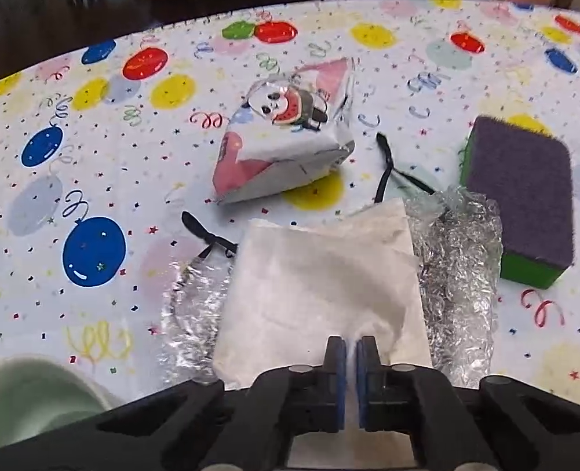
- straight-line distance the surface at (31, 155) to the surface at (276, 251): 244 mm
- measured depth of the surface at (456, 183): 258 mm
- the surface at (277, 435) observed depth: 72 mm
